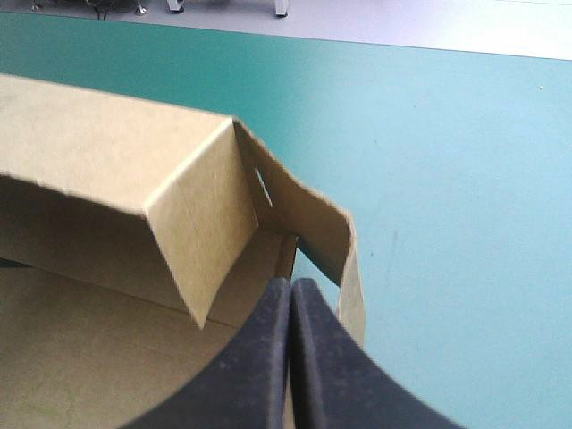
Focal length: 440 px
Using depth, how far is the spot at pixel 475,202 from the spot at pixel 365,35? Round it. Approximately 37 cm.
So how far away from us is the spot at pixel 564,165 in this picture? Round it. Approximately 55 cm.
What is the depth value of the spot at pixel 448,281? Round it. Approximately 46 cm.
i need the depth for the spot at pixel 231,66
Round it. Approximately 70 cm.
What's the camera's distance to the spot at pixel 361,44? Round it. Approximately 72 cm.
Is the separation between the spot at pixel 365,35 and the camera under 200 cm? Yes.
